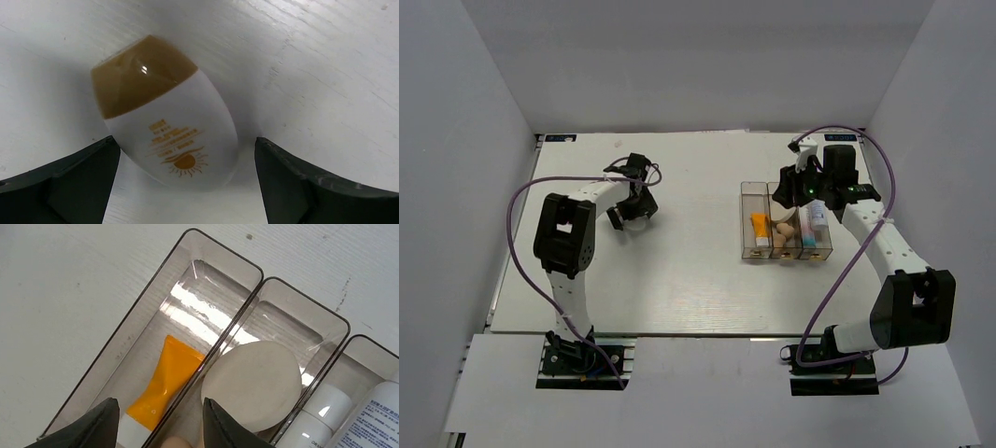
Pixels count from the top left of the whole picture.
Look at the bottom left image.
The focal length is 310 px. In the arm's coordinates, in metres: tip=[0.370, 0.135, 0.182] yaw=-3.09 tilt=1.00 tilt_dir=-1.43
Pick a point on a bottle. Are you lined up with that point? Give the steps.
Bottle: at (389, 414)
Where the gripper would land if it went straight down: (190, 405)
Gap right in the image ≈ 0.141 m
Gap up in the image ≈ -0.005 m
Image right, in the arm's axes = (cos(yaw), sin(yaw)) = (cos(-3.09), sin(-3.09)) = (-0.999, -0.052)
Image up, in the arm's axes = (-sin(yaw), cos(yaw)) = (0.052, -0.999)
Move = gap right × image right + gap up × image up = 0.141 × (-0.999, -0.052) + (-0.005) × (0.052, -0.999) = (-0.141, -0.002) m
Goal = tip + move = (0.370, 0.135) + (-0.141, -0.002) = (0.229, 0.133) m
Distance to move = √((-0.141)² + (-0.002)²) = 0.141 m
Lined up (within 0.02 m)? 0.141 ≥ 0.02, so no
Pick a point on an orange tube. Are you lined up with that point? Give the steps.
Orange tube: at (161, 378)
Where the gripper would land if it went straight down: (190, 405)
Gap right in the image ≈ -0.026 m
Gap up in the image ≈ 0.025 m
Image right, in the arm's axes = (cos(yaw), sin(yaw)) = (cos(-3.09), sin(-3.09)) = (-0.999, -0.052)
Image up, in the arm's axes = (-sin(yaw), cos(yaw)) = (0.052, -0.999)
Move = gap right × image right + gap up × image up = -0.026 × (-0.999, -0.052) + 0.025 × (0.052, -0.999) = (0.027, -0.024) m
Goal = tip + move = (0.370, 0.135) + (0.027, -0.024) = (0.397, 0.111) m
Distance to move = √(0.027² + (-0.024)²) = 0.036 m
Lined up (within 0.02 m)? 0.036 ≥ 0.02, so no
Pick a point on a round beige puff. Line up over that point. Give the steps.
Round beige puff: at (252, 385)
Where the gripper would land if it went straight down: (190, 405)
Gap right in the image ≈ 0.056 m
Gap up in the image ≈ 0.018 m
Image right, in the arm's axes = (cos(yaw), sin(yaw)) = (cos(-3.09), sin(-3.09)) = (-0.999, -0.052)
Image up, in the arm's axes = (-sin(yaw), cos(yaw)) = (0.052, -0.999)
Move = gap right × image right + gap up × image up = 0.056 × (-0.999, -0.052) + 0.018 × (0.052, -0.999) = (-0.055, -0.021) m
Goal = tip + move = (0.370, 0.135) + (-0.055, -0.021) = (0.315, 0.114) m
Distance to move = √((-0.055)² + (-0.021)²) = 0.059 m
Lined up already (within 0.02 m)? 0.059 ≥ 0.02, so no
